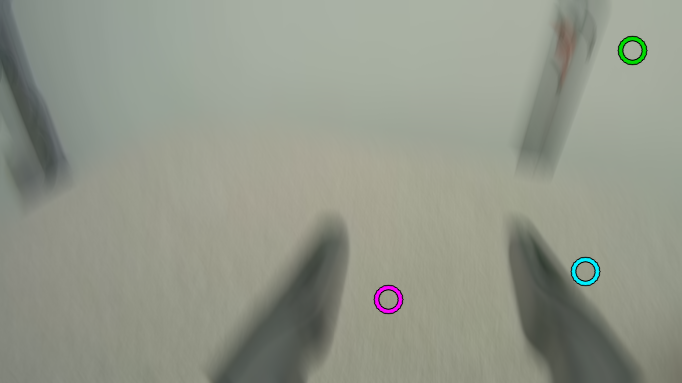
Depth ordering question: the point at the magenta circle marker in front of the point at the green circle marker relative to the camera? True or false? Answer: true
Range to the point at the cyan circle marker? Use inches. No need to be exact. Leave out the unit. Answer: 10
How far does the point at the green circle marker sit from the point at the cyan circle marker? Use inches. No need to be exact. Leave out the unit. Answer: 21
